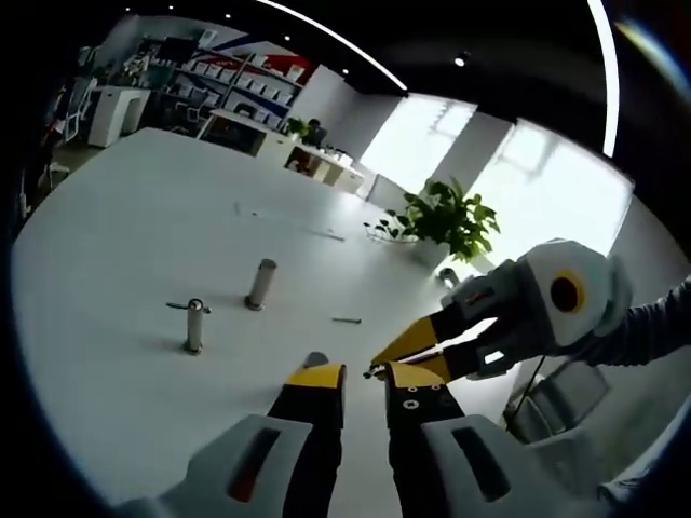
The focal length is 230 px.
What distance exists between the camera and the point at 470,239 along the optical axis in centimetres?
80.6

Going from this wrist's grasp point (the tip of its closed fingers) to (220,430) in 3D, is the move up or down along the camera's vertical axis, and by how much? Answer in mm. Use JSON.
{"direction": "down", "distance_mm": 77}

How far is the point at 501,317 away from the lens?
147 millimetres

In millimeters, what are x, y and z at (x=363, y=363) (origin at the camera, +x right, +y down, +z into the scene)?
(4, 134, 290)

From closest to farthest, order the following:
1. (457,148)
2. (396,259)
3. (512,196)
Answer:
(396,259), (512,196), (457,148)

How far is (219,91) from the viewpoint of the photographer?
2977 mm

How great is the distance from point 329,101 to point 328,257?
561.6cm

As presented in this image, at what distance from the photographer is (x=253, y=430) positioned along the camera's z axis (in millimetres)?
50

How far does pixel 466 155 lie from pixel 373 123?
260.6 centimetres

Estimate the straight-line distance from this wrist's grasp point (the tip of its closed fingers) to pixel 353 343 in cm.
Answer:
20.6

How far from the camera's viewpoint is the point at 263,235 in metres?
0.410

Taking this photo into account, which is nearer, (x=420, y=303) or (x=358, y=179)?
(x=420, y=303)

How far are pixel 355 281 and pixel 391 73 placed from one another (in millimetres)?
4436

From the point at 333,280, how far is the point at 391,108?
4.910 metres

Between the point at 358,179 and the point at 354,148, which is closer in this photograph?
the point at 358,179

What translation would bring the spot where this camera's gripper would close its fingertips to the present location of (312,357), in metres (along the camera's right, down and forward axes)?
(-0.042, 0.018, 0.058)

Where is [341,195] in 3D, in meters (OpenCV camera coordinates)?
(-0.093, -0.348, 1.126)

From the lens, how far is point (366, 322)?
374 millimetres

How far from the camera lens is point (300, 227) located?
1.763ft

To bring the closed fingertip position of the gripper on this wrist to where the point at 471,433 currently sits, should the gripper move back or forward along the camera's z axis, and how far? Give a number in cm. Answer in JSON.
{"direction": "back", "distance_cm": 6.6}

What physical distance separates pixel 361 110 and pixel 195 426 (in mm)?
5949

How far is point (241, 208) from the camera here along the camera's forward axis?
17.36 inches

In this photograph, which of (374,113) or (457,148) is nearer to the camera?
(457,148)

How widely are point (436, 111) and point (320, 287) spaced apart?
414.0cm

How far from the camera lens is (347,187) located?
332.2 cm

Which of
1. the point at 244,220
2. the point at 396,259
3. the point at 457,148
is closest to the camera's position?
the point at 244,220

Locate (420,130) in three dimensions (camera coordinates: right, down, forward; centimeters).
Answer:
(105.0, -233.2, 339.1)
